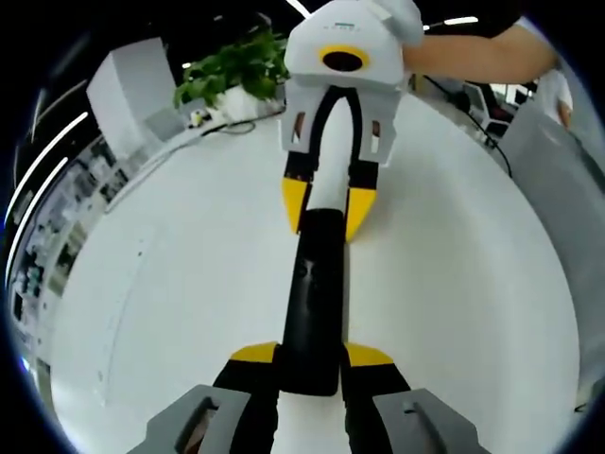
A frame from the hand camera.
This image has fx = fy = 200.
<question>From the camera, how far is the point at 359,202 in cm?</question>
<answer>15.4</answer>
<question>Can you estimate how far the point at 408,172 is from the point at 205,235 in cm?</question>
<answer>27.4</answer>
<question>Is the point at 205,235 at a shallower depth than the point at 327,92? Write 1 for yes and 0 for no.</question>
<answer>0</answer>
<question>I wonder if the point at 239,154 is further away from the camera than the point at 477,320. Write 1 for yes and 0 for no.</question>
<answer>1</answer>
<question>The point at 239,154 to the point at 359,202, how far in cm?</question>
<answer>31.2</answer>
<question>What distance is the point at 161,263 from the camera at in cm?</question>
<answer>20.9</answer>
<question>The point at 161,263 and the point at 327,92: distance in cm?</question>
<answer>26.9</answer>
